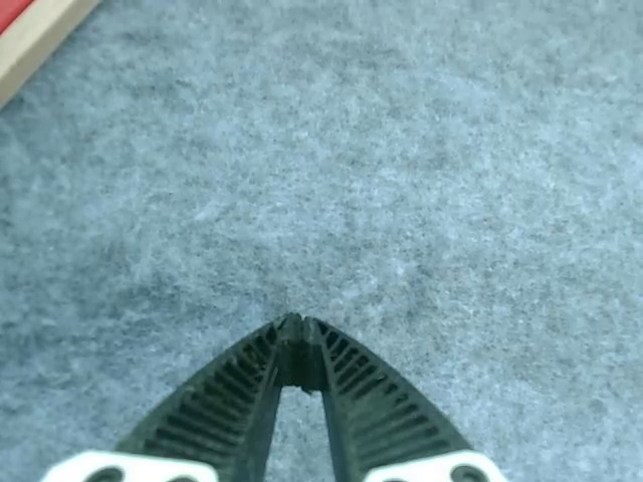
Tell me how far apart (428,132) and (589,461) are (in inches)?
4.99

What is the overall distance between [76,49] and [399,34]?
0.12m

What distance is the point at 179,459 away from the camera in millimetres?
75

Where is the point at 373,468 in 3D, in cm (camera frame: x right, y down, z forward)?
(0.7, 3.9, 7.7)

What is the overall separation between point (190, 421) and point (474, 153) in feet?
0.45

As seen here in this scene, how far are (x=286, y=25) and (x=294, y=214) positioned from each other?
73 millimetres

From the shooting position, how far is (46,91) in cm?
14.4

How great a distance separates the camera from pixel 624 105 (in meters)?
0.19

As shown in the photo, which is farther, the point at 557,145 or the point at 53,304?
the point at 557,145

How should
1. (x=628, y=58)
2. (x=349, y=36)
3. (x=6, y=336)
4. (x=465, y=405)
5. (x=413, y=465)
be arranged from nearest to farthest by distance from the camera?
(x=413, y=465), (x=6, y=336), (x=465, y=405), (x=349, y=36), (x=628, y=58)

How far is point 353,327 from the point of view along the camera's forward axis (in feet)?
0.48

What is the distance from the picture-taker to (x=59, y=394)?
0.413ft

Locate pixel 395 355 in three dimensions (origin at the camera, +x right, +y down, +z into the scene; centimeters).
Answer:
(2.0, 3.7, 14.8)

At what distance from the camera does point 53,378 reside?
0.415ft

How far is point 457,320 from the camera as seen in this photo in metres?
0.15

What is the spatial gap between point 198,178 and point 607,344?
6.09 inches

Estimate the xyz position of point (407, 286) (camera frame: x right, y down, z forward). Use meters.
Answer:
(0.025, 0.015, 0.153)

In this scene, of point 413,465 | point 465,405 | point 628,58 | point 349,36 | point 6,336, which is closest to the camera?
point 413,465

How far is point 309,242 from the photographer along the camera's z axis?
0.492 ft

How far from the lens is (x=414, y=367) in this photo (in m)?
0.15

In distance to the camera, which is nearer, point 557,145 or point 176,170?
point 176,170

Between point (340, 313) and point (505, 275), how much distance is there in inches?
2.45

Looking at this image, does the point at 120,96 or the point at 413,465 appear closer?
the point at 413,465
